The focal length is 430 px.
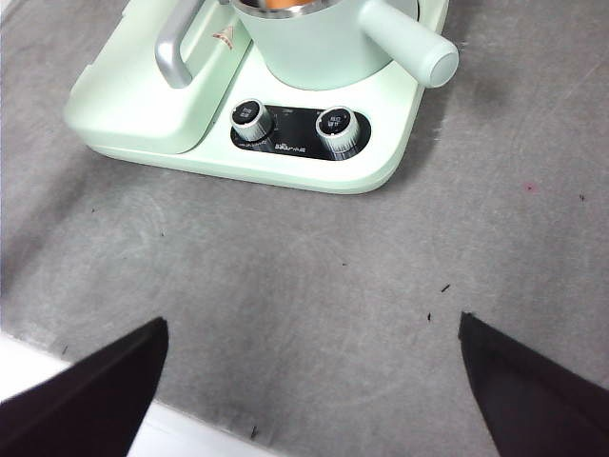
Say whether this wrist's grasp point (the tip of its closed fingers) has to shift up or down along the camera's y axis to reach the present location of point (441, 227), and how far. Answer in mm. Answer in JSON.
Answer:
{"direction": "up", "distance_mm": 30}

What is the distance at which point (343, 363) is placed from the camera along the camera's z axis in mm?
332

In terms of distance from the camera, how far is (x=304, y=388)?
13.13 inches

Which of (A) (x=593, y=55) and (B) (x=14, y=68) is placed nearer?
(A) (x=593, y=55)

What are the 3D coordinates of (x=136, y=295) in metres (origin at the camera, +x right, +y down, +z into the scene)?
(-0.172, 0.067, 0.422)

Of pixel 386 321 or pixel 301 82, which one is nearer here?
pixel 386 321

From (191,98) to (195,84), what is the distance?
0.050 feet

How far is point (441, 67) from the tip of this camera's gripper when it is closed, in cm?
22.7

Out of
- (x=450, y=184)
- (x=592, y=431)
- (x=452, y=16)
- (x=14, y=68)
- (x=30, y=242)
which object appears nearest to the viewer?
(x=592, y=431)

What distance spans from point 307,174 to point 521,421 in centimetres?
28.2

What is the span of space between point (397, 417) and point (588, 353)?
135mm

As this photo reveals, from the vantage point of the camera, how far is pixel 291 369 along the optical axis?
0.343 metres

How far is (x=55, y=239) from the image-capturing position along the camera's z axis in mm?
491

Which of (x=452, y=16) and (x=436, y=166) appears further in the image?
(x=452, y=16)

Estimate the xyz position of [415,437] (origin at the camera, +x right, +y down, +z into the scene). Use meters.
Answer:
(0.071, 0.145, 0.296)

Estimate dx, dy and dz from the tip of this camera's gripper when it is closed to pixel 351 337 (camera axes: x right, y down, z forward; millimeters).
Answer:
(30, 58, 216)

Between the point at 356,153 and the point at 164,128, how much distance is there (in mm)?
177

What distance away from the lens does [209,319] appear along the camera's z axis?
0.385 m

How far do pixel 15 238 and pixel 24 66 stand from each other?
0.339m

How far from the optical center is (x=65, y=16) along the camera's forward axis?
0.716 meters

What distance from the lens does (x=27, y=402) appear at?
78mm

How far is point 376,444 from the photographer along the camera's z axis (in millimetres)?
302

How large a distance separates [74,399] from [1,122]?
71.5 cm

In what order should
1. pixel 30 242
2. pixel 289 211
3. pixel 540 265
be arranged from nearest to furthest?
pixel 540 265
pixel 289 211
pixel 30 242

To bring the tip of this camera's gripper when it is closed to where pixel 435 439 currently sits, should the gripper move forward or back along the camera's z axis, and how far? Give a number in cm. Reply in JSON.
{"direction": "forward", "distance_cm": 16.9}

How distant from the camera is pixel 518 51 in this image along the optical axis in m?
0.409

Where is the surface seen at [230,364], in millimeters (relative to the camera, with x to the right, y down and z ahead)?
(-68, 115, 361)
